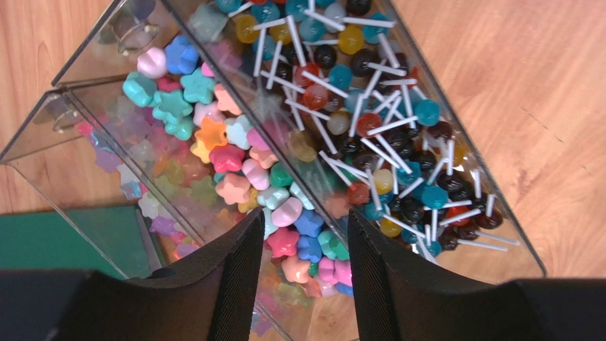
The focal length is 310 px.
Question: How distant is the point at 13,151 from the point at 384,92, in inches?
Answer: 9.1 in.

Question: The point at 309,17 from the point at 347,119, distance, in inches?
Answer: 2.4 in.

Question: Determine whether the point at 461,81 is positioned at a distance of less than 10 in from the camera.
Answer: Yes.

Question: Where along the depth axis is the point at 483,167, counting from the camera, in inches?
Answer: 7.5 in.

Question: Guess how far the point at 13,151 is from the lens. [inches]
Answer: 7.5 in.

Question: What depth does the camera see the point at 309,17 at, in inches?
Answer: 6.6 in.

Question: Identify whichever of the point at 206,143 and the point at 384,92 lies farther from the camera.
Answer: The point at 206,143.

